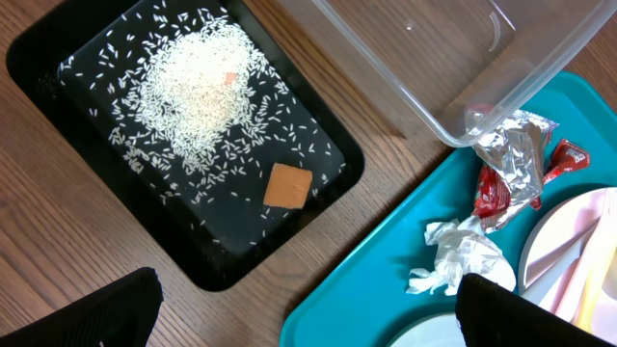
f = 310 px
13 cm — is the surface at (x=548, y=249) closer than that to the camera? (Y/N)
N
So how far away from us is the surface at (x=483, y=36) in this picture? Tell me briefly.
About 31.6 cm from the camera.
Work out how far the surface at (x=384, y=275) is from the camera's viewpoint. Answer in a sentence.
The camera is 31.7 cm from the surface at (x=384, y=275).
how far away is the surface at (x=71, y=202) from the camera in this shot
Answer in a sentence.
That's 29.8 cm.
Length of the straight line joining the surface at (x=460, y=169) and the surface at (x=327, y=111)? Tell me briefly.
Around 15.1 cm, point to point.
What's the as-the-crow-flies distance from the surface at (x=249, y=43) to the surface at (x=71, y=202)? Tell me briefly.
About 22.9 cm, straight-line.
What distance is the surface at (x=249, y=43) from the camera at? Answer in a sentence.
The depth is 29.9 cm.
